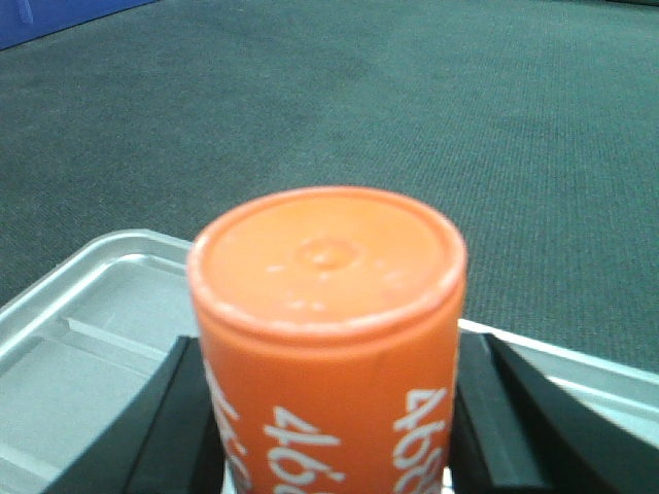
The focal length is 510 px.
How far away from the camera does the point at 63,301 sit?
182 mm

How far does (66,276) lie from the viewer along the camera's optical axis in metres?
0.19

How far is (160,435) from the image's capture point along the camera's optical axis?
74 millimetres

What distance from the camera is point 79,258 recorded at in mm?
192

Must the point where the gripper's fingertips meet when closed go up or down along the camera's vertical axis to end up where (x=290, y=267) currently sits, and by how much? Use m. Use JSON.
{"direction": "up", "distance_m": 0.024}

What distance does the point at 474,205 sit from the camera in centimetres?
25.6

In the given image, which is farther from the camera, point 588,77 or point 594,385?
point 588,77

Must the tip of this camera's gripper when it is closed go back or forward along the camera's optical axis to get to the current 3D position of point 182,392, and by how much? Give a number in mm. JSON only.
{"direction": "back", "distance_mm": 37}

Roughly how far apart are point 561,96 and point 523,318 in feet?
0.86

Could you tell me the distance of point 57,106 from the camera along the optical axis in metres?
0.33

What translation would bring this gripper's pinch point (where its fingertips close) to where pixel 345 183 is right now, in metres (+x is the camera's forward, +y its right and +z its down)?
(0.148, 0.008, -0.054)

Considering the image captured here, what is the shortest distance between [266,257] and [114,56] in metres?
0.40

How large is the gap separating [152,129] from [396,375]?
279mm

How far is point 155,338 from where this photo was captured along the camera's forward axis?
172 mm

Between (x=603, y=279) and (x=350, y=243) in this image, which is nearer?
(x=350, y=243)

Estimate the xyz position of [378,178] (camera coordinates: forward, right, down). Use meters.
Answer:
(0.274, 0.026, -0.028)

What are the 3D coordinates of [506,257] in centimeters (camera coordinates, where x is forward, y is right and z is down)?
(22.2, 7.6, 1.2)

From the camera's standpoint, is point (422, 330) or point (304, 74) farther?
point (304, 74)

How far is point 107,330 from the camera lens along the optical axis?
6.84 inches

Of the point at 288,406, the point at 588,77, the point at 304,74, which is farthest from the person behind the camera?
the point at 588,77

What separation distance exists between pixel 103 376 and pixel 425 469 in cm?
11.7

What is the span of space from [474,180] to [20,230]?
0.22 metres

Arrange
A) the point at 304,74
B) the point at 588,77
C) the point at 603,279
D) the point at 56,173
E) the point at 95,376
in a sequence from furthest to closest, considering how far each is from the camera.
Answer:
the point at 588,77 → the point at 304,74 → the point at 56,173 → the point at 603,279 → the point at 95,376

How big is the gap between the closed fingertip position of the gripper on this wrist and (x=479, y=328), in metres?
0.08

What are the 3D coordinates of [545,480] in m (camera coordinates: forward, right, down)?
(0.070, 0.029, 0.034)

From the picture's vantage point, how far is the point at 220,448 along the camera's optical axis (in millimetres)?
82
